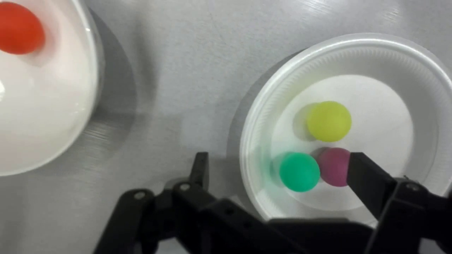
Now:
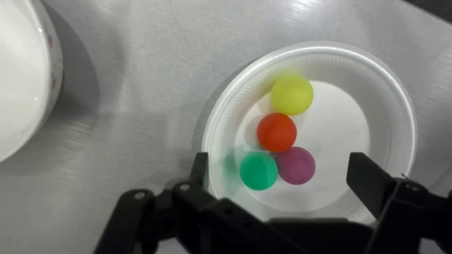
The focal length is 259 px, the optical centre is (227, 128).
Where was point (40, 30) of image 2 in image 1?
[87, 29]
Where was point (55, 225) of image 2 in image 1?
[91, 225]
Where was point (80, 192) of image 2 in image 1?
[116, 192]
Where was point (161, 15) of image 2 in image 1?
[197, 12]
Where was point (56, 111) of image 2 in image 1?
[94, 111]
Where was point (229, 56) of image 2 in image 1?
[265, 52]
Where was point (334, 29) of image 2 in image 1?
[376, 20]
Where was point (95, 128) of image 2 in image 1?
[131, 128]
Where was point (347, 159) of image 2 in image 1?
[388, 157]
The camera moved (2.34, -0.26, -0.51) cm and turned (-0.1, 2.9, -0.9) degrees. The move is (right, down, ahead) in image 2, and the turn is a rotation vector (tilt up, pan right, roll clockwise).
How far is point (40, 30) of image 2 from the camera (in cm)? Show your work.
In image 1: (87, 29)
Lens distortion: small
Corrected for the turn = (87, 29) rotated by (0.1, -2.9, 0.9) degrees = (71, 23)
Shift in x = 71 - 40 = 31 px
Pixels from centre = 71 - 227 = -156 px
Depth = (focal length · move right - pixels from centre · move ahead) / shift = (259 · 2.34 - (-156) · (-0.51)) / 31 = (606.06 - 79.56) / 31 = 526.5 / 31 = 17.0 cm
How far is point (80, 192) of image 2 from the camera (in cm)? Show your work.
In image 1: (116, 192)
Lens distortion: small
Corrected for the turn = (116, 192) rotated by (0.1, -2.9, 0.9) degrees = (99, 191)
Shift in x = 99 - 80 = 19 px
Pixels from centre = 99 - 227 = -128 px
Depth = (focal length · move right - pixels from centre · move ahead) / shift = (259 · 2.34 - (-128) · (-0.51)) / 19 = (606.06 - 65.28) / 19 = 540.78 / 19 = 28.5 cm
